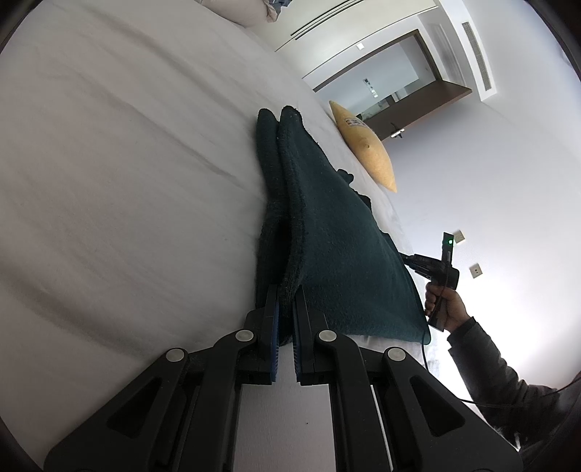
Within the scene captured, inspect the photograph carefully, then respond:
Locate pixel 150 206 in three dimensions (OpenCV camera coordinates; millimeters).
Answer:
(-64, -16, 97)

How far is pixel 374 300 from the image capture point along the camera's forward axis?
203mm

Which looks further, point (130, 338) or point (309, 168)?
point (309, 168)

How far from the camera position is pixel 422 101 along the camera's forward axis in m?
2.279

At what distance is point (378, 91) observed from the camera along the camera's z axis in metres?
2.885

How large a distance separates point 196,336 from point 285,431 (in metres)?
0.074

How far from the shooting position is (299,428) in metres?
0.098

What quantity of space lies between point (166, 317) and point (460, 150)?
299.6 cm

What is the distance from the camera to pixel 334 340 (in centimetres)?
7.5

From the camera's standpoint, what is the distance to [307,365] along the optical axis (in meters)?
0.067

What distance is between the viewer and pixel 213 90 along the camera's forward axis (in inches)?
7.51

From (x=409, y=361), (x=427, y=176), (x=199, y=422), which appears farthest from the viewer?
(x=427, y=176)

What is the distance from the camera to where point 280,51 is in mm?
1590

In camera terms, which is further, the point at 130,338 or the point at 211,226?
the point at 211,226

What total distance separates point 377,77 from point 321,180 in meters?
3.719

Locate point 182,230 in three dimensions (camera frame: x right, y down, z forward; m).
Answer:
(-0.051, -0.005, 0.107)

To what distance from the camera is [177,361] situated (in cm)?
6.3

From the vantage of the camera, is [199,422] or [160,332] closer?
[199,422]

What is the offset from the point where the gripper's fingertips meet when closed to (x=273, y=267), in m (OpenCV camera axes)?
(-0.005, -0.018, 0.005)

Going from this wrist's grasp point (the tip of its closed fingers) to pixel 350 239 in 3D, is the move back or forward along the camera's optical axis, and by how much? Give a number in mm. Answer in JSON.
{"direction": "forward", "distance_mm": 66}

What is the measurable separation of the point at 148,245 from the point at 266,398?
0.309 ft

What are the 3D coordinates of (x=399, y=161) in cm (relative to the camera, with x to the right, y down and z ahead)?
(145.6, -97.4, 246.9)

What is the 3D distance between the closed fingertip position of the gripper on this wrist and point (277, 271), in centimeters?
1.6

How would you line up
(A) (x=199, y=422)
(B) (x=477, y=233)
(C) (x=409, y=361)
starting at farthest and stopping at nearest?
(B) (x=477, y=233)
(C) (x=409, y=361)
(A) (x=199, y=422)

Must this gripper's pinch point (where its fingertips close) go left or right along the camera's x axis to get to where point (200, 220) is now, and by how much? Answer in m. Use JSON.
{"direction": "left", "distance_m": 0.045}

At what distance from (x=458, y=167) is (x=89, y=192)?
284.0 cm

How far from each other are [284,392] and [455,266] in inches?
84.98
